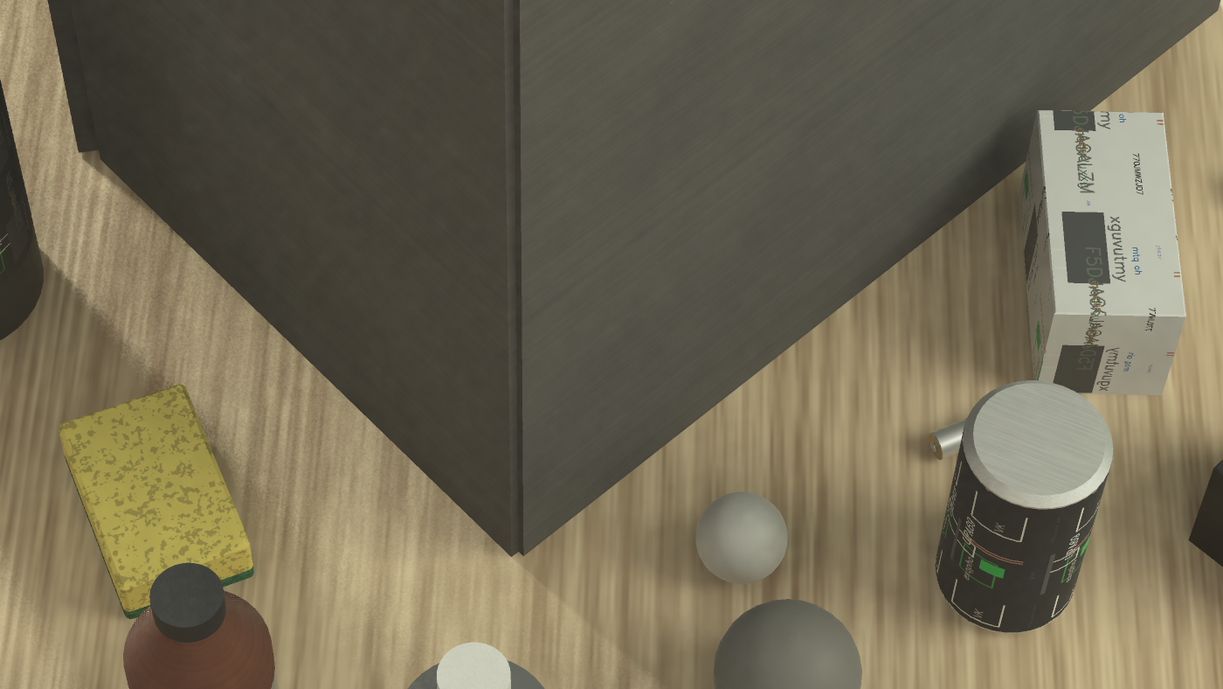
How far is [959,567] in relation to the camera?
1.42m

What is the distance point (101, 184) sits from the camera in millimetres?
1579

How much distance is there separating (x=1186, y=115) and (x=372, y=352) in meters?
0.46

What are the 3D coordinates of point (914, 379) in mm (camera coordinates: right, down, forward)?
(148, 17, 1524)

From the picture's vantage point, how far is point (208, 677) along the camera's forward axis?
1.28m

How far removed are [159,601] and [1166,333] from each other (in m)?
0.51

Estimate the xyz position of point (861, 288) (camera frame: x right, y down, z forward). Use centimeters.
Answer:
(12.5, -2.8, 155.1)

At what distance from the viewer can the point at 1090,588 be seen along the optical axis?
1.46m

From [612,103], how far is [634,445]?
281 millimetres

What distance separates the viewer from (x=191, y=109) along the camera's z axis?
144.2 cm

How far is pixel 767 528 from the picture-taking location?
4.691ft

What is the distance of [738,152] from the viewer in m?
1.34

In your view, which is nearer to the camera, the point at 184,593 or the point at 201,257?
the point at 184,593

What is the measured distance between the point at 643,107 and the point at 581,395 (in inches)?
7.29

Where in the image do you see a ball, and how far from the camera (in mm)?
(742, 538), 1426 mm

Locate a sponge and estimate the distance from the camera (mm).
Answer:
(154, 494), 1444 mm

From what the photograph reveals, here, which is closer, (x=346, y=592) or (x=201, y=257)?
(x=346, y=592)

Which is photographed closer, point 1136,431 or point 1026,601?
point 1026,601

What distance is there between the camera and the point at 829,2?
1312mm
